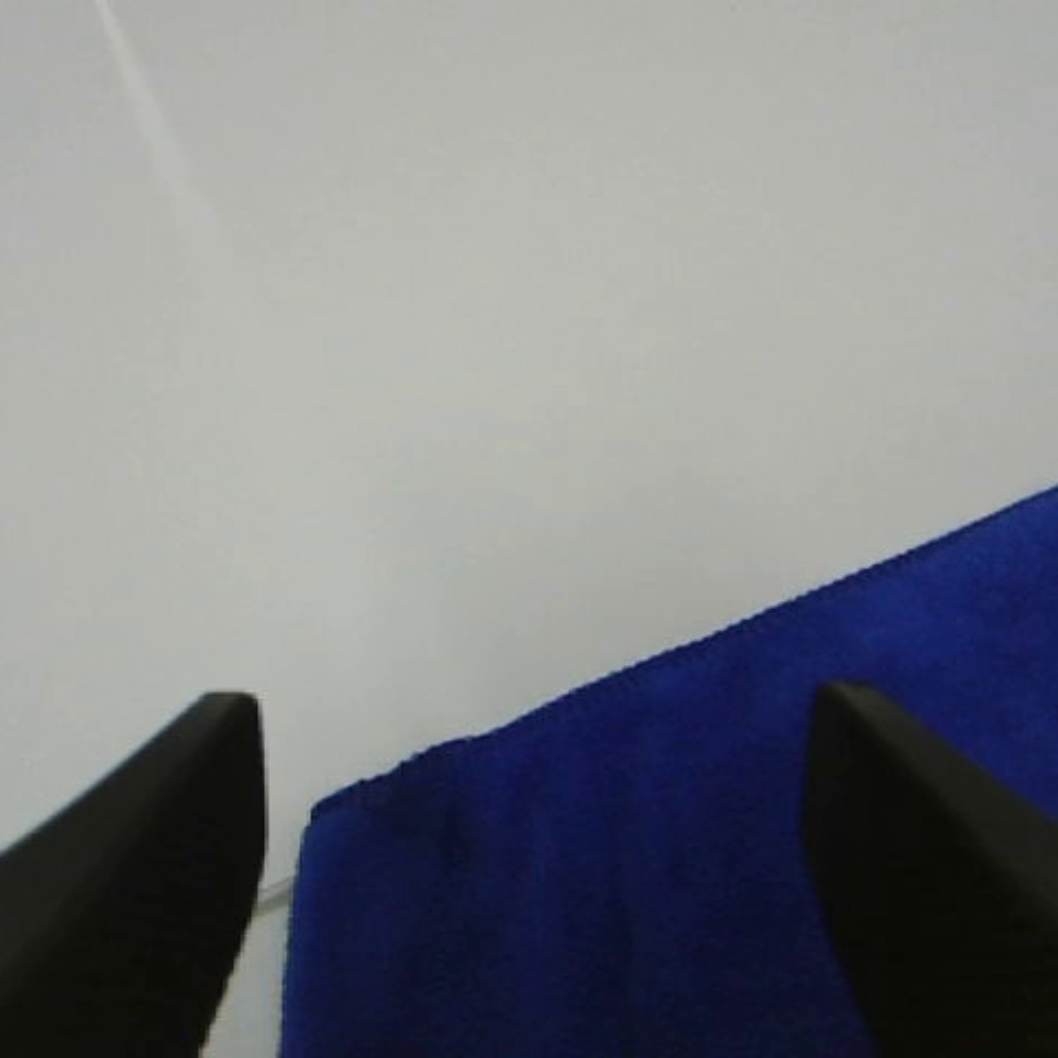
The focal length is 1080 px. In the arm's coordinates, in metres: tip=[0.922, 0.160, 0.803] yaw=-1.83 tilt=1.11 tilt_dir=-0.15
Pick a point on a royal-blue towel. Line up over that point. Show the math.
Royal-blue towel: pixel (574, 882)
Where the gripper would land: (618, 985)
Error right in the image ≈ -0.007 m
Error up in the image ≈ 0.017 m
Image right, in the arm's axes = (cos(yaw), sin(yaw)) = (cos(-1.83), sin(-1.83)) = (-0.256, -0.967)
Image up, in the arm's axes = (-sin(yaw), cos(yaw)) = (0.967, -0.256)
Move = error right * image right + error up * image up = -0.007 * (-0.256, -0.967) + 0.017 * (0.967, -0.256) = (0.018, 0.002) m
Goal = tip + move = (0.922, 0.160) + (0.018, 0.002) = (0.940, 0.162) m
Length of the move = sqrt(0.018^2 + 0.002^2) = 0.018 m
Lined up before the move (within 0.02 m)? 0.018 < 0.02, so yes
